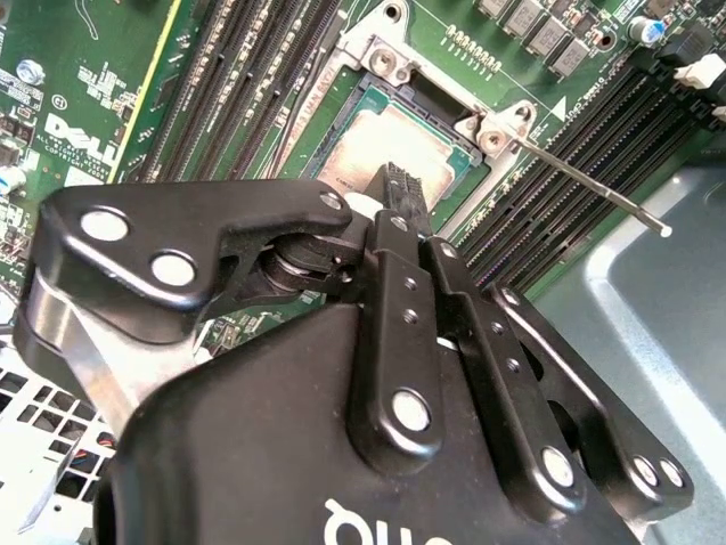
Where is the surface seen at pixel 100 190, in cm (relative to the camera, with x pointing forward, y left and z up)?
(7.5, 4.4, 1.4)

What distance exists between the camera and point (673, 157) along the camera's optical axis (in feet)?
0.553

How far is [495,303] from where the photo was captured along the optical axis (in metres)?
0.123

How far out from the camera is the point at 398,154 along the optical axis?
0.161 meters

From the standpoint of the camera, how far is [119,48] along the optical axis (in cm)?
15.0

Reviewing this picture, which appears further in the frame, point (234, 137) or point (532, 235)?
point (532, 235)

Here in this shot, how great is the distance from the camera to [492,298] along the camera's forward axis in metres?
0.125

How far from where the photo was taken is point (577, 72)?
15.2cm

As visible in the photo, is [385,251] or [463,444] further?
[385,251]

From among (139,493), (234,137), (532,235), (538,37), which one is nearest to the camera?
(139,493)

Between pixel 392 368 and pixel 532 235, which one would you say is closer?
pixel 392 368

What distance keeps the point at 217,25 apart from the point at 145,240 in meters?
0.103

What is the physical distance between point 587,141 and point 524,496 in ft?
0.461

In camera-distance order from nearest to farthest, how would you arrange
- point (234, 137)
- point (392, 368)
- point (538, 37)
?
point (392, 368) → point (538, 37) → point (234, 137)

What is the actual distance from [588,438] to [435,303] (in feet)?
0.151

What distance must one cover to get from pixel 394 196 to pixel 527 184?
58 mm

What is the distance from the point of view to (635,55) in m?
0.147

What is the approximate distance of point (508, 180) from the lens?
174 millimetres

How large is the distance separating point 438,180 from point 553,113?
4.7cm

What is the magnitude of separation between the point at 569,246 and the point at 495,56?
3.29 inches

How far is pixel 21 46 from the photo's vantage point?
0.492ft

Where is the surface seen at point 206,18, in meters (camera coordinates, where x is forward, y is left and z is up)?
(0.140, 0.049, 0.080)

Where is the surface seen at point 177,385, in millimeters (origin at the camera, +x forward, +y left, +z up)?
(60, 25, -15)
